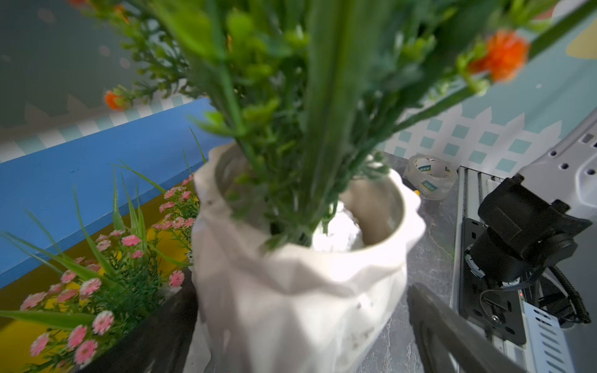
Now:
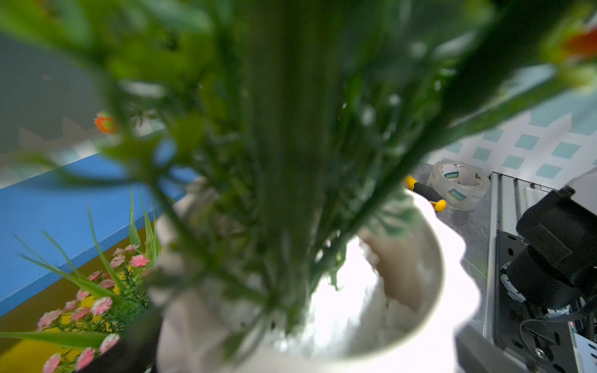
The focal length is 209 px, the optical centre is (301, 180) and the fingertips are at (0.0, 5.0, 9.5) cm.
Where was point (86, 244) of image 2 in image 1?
[73, 228]
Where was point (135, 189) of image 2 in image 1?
[118, 176]
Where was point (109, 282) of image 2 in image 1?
[95, 266]
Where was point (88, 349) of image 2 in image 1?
[79, 326]
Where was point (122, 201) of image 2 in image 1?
[105, 187]
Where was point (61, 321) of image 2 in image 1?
[45, 305]
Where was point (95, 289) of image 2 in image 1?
[83, 271]
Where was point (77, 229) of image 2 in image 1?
[64, 210]
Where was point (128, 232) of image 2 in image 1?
[111, 218]
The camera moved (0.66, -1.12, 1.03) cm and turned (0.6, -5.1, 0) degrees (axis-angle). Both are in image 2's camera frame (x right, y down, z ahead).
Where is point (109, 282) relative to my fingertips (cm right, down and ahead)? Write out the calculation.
In image 1: (95, 266)
Lens distortion: small
Corrected for the turn = (95, 266) rotated by (-0.6, 5.1, 0) degrees = (128, 262)
Shift in y = 262 - 282 = -20 px
Pixels from centre = 262 - 180 = 82 px
Depth = (focal length * move down - pixels from centre * move ahead) / shift = (209 * (-1.12) - 82 * 1.03) / (-20) = (-234.08 - 84.46) / (-20) = -318.54 / (-20) = 15.9 cm
Right of the camera ~ -14.6 cm
Down from the camera ~ 7.3 cm
From the fingertips = (right, down, depth) - fingertips = (-14.6, 7.3, 15.9) - (0.0, 5.0, 9.5) = (-14.6, 2.3, 6.4) cm
Between the fingers? no
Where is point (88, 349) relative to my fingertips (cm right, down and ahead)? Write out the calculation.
In image 1: (79, 326)
Lens distortion: small
Corrected for the turn = (79, 326) rotated by (-0.6, 5.1, 0) degrees = (114, 317)
Shift in y = 317 - 349 = -32 px
Pixels from centre = 317 - 180 = 137 px
Depth = (focal length * move down - pixels from centre * move ahead) / shift = (209 * (-1.12) - 137 * 1.03) / (-32) = (-234.08 - 141.11) / (-32) = -375.19 / (-32) = 11.7 cm
Right of the camera ~ -12.0 cm
Down from the camera ~ 8.9 cm
From the fingertips = (right, down, depth) - fingertips = (-12.0, 8.9, 11.7) - (0.0, 5.0, 9.5) = (-12.0, 3.9, 2.2) cm
Between the fingers? no
